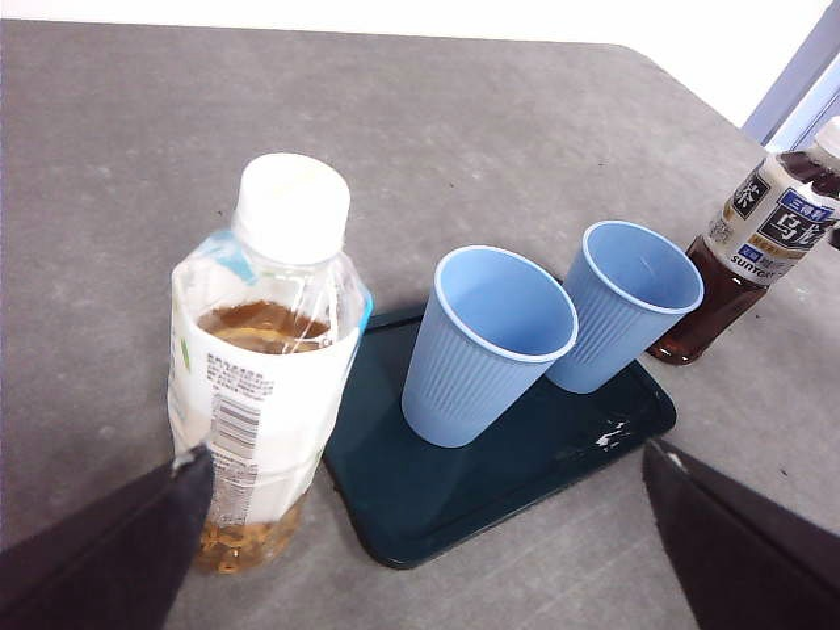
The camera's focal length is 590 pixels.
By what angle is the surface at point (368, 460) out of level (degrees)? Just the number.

2

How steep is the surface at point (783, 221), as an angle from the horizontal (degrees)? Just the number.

85

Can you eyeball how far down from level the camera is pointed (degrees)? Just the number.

44

